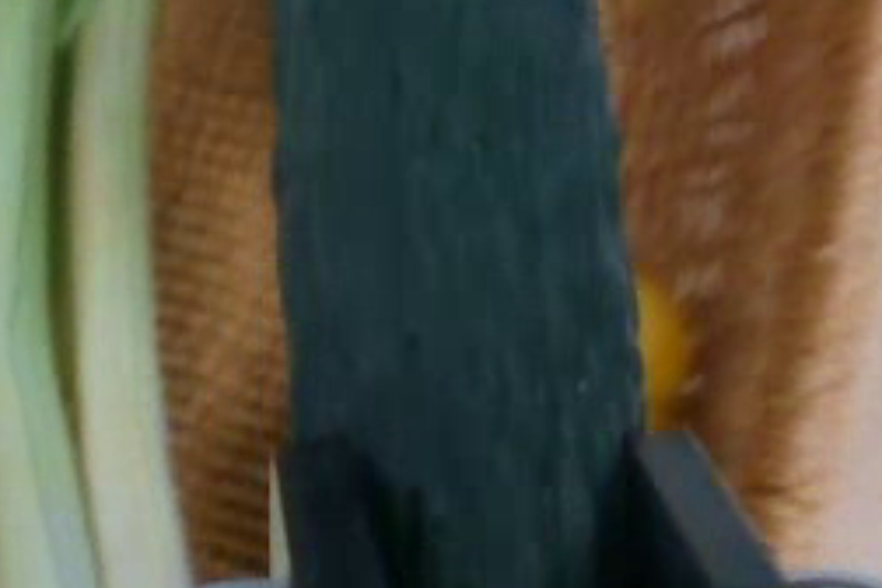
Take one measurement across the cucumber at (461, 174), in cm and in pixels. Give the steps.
Real size ≈ 3.2 cm
Edge pixels: (279, 187), (621, 163)
Size in pixels = √((621 − 279)² + (187 − 163)²) = 343 px
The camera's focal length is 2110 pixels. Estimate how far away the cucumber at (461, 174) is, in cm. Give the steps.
Depth = focal length × real size ÷ size in pixels = 2110 × 3.2 ÷ 343 = 19.7 cm
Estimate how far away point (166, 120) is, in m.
0.425
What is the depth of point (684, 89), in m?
0.429
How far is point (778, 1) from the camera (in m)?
0.404
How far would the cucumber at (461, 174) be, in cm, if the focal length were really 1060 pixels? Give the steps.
Depth = focal length × real size ÷ size in pixels = 1060 × 3.2 ÷ 343 = 9.9 cm
